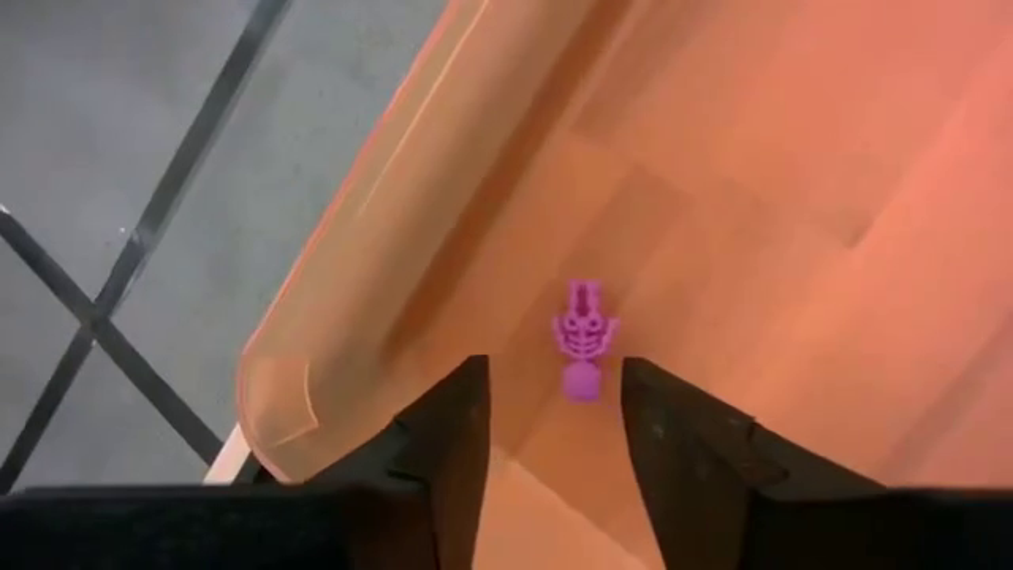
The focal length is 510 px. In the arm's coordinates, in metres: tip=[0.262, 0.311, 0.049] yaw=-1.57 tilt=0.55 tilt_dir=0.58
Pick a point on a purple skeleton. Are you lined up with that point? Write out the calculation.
Purple skeleton: pixel (581, 330)
Going straight down, the gripper lands at: (591, 370)
Error right in the picture: about -0.003 m
Error up in the picture: about 0.012 m
Picture right, in the arm's axes = (cos(yaw), sin(yaw)) = (cos(-1.57), sin(-1.57)) = (0.001, -1.000)
Picture up, in the arm's axes = (-sin(yaw), cos(yaw)) = (1.000, 0.001)
Move = error right * picture right + error up * picture up = -0.003 * (0.001, -1.000) + 0.012 * (1.000, 0.001) = (0.012, 0.003) m
New position = tip + move = (0.262, 0.311) + (0.012, 0.003) = (0.274, 0.314) m
Distance to move = sqrt(0.012^2 + 0.003^2) = 0.012 m
Lined up (within 0.02 m)? 0.012 < 0.02, so yes
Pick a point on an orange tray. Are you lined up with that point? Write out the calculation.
Orange tray: pixel (722, 155)
Going straight down, the gripper lands at: (591, 370)
Error right in the picture: about 0.038 m
Error up in the picture: about 0.062 m
Picture right, in the arm's axes = (cos(yaw), sin(yaw)) = (cos(-1.57), sin(-1.57)) = (0.001, -1.000)
Picture up, in the arm's axes = (-sin(yaw), cos(yaw)) = (1.000, 0.001)
Move = error right * picture right + error up * picture up = 0.038 * (0.001, -1.000) + 0.062 * (1.000, 0.001) = (0.062, -0.038) m
New position = tip + move = (0.262, 0.311) + (0.062, -0.038) = (0.324, 0.273) m
Distance to move = sqrt(0.062^2 + (-0.038)^2) = 0.073 m
Lined up (within 0.02 m)? 0.073 >= 0.02, so no
